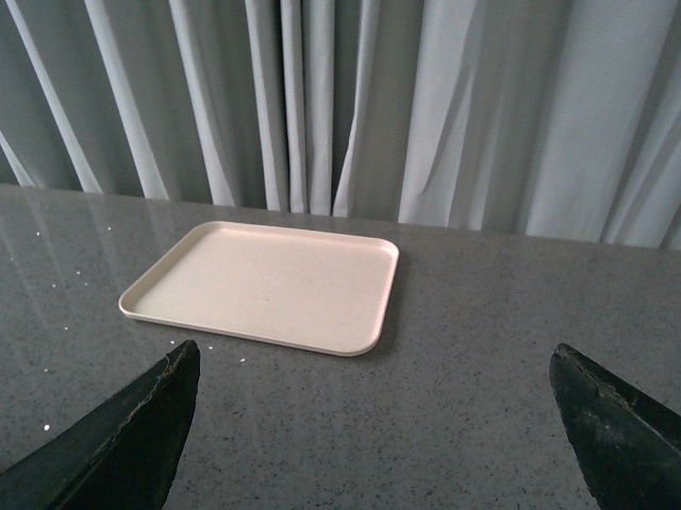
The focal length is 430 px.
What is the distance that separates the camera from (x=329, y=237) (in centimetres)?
61.7

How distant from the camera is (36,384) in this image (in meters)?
0.400

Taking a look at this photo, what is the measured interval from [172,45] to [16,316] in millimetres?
426

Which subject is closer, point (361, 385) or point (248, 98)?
point (361, 385)

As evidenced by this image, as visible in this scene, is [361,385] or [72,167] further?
[72,167]

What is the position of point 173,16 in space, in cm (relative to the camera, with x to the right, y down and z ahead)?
(-22.7, -33.2, 57.1)

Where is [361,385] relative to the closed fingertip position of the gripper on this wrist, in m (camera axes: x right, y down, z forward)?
(0.011, 0.095, 0.296)

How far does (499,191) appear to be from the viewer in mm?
618

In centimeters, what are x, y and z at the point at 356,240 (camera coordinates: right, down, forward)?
(2.3, -2.8, 60.6)

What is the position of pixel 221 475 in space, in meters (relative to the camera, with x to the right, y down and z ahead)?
(-0.091, 0.166, 0.323)

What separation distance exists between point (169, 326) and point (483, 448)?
0.340m

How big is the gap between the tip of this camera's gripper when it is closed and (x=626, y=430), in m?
0.051

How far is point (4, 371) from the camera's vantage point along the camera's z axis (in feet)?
1.358

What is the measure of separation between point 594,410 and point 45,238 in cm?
75.0

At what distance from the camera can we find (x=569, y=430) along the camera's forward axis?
92mm

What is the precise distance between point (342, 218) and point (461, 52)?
297mm

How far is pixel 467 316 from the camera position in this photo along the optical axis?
480 millimetres

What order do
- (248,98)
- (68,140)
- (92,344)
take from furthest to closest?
(68,140) > (248,98) > (92,344)

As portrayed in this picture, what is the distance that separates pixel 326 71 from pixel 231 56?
0.517 ft

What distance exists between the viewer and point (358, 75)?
1.785ft

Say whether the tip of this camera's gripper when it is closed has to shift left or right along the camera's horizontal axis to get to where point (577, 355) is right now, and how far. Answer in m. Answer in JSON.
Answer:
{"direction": "right", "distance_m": 0.044}

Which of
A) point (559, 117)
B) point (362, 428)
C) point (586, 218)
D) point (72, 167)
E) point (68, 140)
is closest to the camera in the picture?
point (362, 428)

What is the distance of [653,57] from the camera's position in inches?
17.86

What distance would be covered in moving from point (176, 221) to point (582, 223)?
61.4cm

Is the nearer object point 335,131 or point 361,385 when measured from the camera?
point 361,385

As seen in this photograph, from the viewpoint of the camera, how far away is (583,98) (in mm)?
503

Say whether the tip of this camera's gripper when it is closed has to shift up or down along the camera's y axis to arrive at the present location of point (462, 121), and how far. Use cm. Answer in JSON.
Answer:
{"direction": "up", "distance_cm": 20.0}
